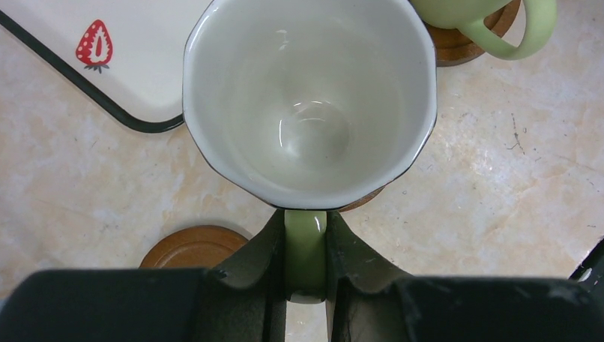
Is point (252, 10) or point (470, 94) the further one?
point (470, 94)

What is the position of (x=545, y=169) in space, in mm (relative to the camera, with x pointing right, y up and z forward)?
(185, 1, 240)

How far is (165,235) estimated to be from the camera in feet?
0.856

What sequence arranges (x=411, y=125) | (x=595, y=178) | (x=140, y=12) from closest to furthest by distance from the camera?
(x=411, y=125) < (x=595, y=178) < (x=140, y=12)

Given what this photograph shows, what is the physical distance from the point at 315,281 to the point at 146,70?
23.7 centimetres

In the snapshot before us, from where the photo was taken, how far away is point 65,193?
269mm

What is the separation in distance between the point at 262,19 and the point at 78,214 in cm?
24.9

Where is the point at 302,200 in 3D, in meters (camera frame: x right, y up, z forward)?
(0.000, -0.009, 0.097)

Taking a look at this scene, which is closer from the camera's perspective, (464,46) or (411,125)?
(411,125)

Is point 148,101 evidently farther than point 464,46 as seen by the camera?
Yes

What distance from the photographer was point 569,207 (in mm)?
237

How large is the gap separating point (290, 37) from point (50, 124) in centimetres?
26.1

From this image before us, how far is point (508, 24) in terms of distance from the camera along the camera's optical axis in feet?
0.770

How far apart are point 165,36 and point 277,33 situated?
193mm

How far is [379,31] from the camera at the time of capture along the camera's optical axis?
105mm

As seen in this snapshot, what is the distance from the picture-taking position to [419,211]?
0.246 m

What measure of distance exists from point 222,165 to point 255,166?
17 mm

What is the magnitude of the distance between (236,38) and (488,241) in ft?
0.762

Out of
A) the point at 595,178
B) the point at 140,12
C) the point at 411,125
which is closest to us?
the point at 411,125

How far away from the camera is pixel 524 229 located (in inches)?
9.43

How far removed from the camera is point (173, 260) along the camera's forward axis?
250mm

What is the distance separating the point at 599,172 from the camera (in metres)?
0.237

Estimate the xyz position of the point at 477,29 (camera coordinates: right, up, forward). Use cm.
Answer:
(11.6, 9.3, 21.0)
